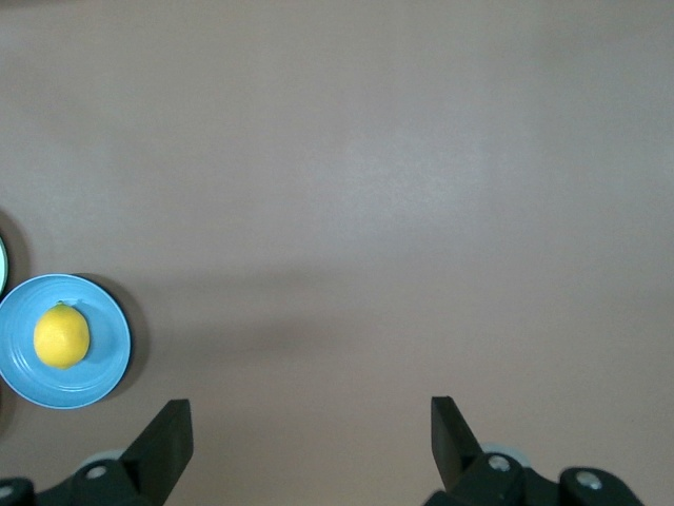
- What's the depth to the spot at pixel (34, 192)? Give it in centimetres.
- 59 cm, roughly.
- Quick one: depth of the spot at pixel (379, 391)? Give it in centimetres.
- Maybe 62 cm.
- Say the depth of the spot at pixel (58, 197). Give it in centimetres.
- The spot at pixel (58, 197) sits about 59 cm away.
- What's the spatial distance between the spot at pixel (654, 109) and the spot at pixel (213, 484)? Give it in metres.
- The distance is about 0.86 m.
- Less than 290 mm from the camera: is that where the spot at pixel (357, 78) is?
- nope
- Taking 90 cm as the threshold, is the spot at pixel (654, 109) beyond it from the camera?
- nope
